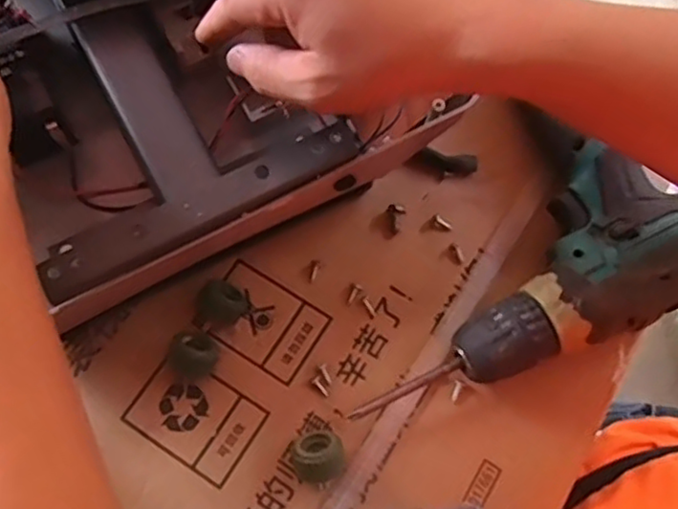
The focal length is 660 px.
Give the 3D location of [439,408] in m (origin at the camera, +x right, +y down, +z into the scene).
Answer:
(0.057, 0.088, 0.381)

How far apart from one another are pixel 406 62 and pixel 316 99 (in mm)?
44

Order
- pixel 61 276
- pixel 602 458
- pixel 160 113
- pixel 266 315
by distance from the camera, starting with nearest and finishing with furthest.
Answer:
pixel 61 276 → pixel 160 113 → pixel 266 315 → pixel 602 458

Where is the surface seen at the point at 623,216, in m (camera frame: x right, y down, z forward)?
(0.161, -0.021, 0.382)

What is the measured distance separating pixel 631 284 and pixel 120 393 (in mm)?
288

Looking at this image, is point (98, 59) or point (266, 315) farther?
point (266, 315)

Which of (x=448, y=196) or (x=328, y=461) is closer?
(x=328, y=461)

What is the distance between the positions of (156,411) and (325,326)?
0.359ft

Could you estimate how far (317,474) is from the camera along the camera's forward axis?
344 mm

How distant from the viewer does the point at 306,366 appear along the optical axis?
0.385 m

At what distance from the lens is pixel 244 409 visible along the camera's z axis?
0.374m

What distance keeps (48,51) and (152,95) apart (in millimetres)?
119

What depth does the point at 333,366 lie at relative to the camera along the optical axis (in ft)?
1.267

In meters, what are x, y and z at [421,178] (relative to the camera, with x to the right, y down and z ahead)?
(0.053, -0.049, 0.428)

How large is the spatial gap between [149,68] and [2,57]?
85 mm

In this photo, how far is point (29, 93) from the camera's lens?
373mm

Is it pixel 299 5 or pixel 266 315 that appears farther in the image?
pixel 266 315

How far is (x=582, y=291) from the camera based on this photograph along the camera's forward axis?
36.0cm

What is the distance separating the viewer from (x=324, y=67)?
0.948 feet

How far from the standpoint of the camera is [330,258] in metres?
0.406

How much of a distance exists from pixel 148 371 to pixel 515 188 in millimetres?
253

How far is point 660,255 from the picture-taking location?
36.3 centimetres

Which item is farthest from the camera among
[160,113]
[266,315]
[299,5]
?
[266,315]
